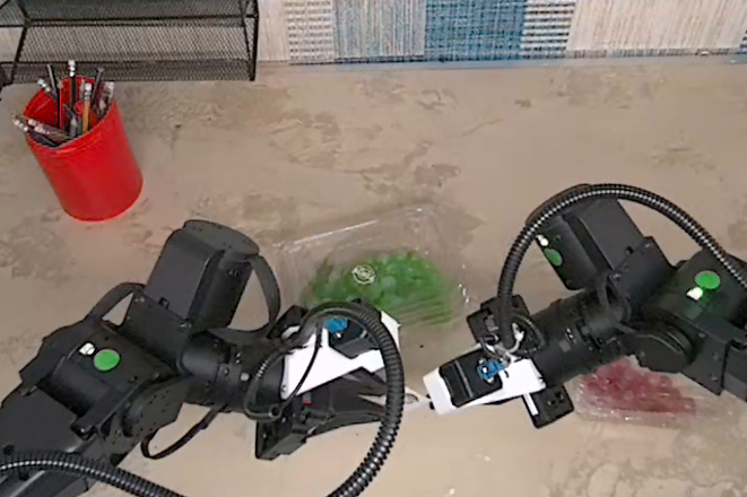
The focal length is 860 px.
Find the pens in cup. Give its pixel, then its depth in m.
(69, 107), 1.011 m
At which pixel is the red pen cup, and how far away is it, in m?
(78, 137), 0.972 m
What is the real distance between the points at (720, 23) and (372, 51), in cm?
50.1
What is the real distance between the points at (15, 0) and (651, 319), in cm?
92.5
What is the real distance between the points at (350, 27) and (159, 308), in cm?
71.5
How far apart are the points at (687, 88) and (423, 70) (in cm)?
37.6
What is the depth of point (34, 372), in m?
0.524
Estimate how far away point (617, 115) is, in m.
1.183
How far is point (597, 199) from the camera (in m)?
0.603
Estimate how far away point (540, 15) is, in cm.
122.2
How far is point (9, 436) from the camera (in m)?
0.492
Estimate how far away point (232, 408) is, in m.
0.618
